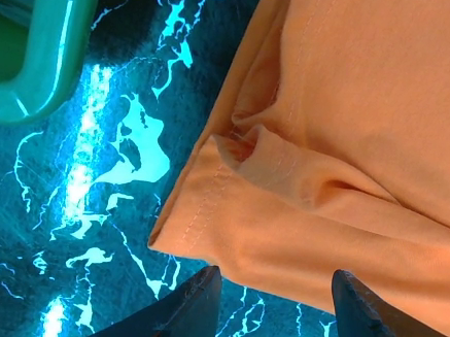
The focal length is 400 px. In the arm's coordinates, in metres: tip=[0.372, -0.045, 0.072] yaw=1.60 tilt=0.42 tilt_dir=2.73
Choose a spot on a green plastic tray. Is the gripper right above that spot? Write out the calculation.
Green plastic tray: at (15, 71)
Going straight down, the gripper lands at: (257, 214)
Error right in the picture: about -0.071 m
Error up in the picture: about 0.073 m
Picture right, in the arm's axes = (cos(yaw), sin(yaw)) = (cos(1.60), sin(1.60)) = (-0.029, 1.000)
Picture up, in the arm's axes = (-sin(yaw), cos(yaw)) = (-1.000, -0.029)
Move = error right * picture right + error up * picture up = -0.071 * (-0.029, 1.000) + 0.073 * (-1.000, -0.029) = (-0.071, -0.073) m
New position = tip + move = (0.372, -0.045) + (-0.071, -0.073) = (0.301, -0.118) m
Distance to move = sqrt((-0.071)^2 + (-0.073)^2) = 0.102 m
Lined up (within 0.02 m)? 0.102 >= 0.02, so no
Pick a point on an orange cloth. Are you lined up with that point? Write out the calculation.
Orange cloth: at (407, 133)
Going straight down, the gripper lands at: (257, 214)
Error right in the picture: about 0.073 m
Error up in the picture: about 0.038 m
Picture right, in the arm's axes = (cos(yaw), sin(yaw)) = (cos(1.60), sin(1.60)) = (-0.029, 1.000)
Picture up, in the arm's axes = (-sin(yaw), cos(yaw)) = (-1.000, -0.029)
Move = error right * picture right + error up * picture up = 0.073 * (-0.029, 1.000) + 0.038 * (-1.000, -0.029) = (-0.040, 0.072) m
New position = tip + move = (0.372, -0.045) + (-0.040, 0.072) = (0.332, 0.027) m
Distance to move = sqrt((-0.040)^2 + 0.072^2) = 0.082 m
Lined up (within 0.02 m)? 0.082 >= 0.02, so no
